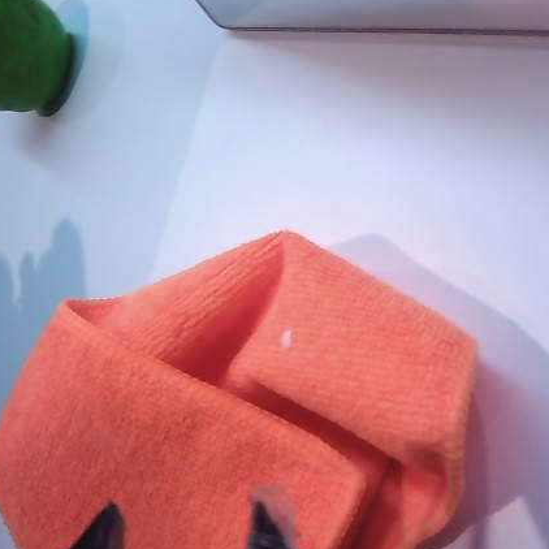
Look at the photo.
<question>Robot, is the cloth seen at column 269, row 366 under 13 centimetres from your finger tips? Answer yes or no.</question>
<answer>Yes</answer>
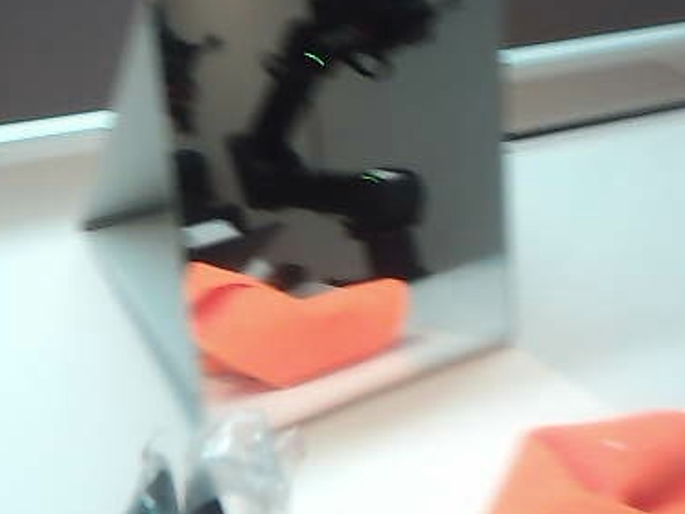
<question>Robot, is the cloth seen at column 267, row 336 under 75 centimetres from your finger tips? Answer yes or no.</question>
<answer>Yes</answer>
